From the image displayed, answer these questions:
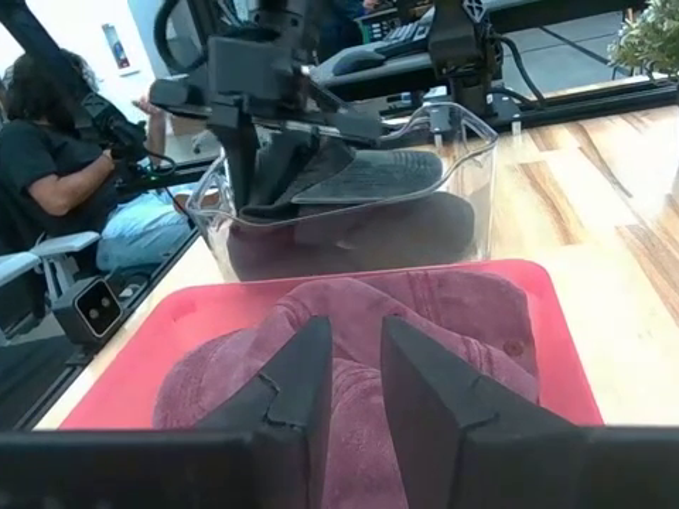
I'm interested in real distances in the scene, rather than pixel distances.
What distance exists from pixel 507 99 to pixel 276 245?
20.98 inches

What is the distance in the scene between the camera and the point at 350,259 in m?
0.334

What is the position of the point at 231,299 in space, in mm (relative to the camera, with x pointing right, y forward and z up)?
(-80, 332, -33)

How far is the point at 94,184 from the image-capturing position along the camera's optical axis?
61.78 inches

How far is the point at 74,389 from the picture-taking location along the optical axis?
367mm

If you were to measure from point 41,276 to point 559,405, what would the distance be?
73.21 inches

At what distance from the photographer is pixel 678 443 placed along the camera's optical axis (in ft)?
0.121

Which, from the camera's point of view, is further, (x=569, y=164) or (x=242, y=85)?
(x=569, y=164)

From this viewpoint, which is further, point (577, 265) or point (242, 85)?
point (577, 265)

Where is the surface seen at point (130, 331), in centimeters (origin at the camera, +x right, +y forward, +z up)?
(-20.0, 42.6, -7.4)

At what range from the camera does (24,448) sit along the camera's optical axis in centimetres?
3.3

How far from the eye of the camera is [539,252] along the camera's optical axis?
40.3 centimetres

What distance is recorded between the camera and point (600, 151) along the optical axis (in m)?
0.554

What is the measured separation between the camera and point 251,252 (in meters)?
0.336

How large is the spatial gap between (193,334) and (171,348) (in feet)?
0.068

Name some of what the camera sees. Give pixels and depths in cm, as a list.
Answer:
- dark hat (355,173): 33.6 cm

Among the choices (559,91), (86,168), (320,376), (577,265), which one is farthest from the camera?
(86,168)

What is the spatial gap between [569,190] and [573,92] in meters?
0.331
